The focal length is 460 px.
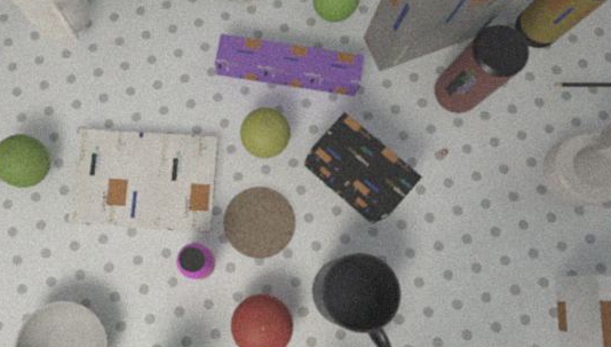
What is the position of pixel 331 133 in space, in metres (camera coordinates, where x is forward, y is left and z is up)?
(0.588, -0.029, 0.048)

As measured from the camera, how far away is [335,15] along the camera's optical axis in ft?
2.205

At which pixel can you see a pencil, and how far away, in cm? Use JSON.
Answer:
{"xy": [608, 84], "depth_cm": 72.9}

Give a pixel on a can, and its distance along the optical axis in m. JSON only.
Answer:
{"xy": [482, 68], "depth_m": 0.585}

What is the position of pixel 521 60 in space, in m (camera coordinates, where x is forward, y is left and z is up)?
(0.589, -0.246, 0.129)

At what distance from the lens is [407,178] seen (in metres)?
0.586

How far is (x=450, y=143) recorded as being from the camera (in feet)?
2.254

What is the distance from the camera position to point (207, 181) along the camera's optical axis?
0.617 meters

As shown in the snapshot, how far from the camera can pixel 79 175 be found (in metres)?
0.597

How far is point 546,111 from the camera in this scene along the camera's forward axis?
28.18 inches

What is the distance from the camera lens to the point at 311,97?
67.9 centimetres

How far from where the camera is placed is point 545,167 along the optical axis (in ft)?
2.245

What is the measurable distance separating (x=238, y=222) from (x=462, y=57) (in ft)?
1.147
